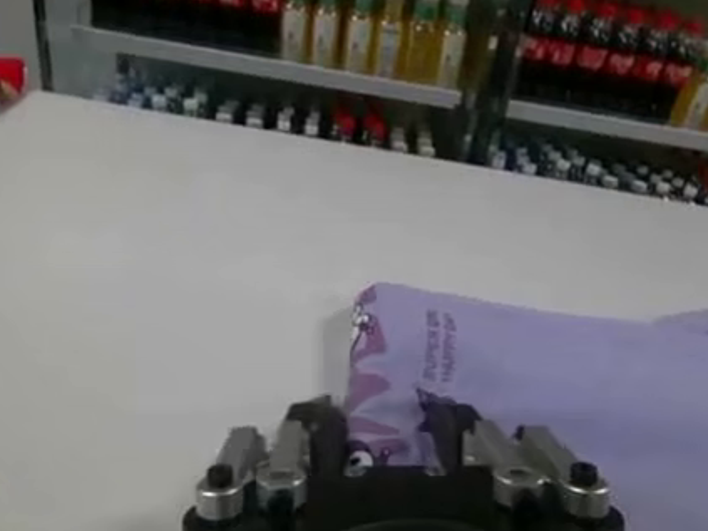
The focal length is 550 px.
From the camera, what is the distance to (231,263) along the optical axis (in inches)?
13.48

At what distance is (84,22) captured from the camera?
48.94 inches

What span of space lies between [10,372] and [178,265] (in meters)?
0.11

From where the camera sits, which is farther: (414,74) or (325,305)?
(414,74)

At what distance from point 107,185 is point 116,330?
0.17 metres

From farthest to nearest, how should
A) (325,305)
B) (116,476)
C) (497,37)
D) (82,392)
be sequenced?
(497,37) > (325,305) > (82,392) > (116,476)

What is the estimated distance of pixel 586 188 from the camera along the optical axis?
22.64 inches

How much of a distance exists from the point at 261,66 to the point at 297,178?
882 mm

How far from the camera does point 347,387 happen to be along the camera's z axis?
266 mm

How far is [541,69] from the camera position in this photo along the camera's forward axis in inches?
51.82

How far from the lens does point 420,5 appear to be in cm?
126.0

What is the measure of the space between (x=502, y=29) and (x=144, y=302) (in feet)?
3.63

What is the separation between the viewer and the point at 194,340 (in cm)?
27.5

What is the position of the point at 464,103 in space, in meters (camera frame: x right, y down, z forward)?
(0.256, -0.375, 1.294)

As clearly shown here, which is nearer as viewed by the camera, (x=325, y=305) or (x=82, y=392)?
(x=82, y=392)

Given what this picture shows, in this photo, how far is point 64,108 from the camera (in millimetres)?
524

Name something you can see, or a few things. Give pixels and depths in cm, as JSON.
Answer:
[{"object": "T-shirt", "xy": [650, 394], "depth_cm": 26.1}]

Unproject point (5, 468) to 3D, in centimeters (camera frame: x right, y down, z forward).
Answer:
(-12.8, 7.4, 19.7)
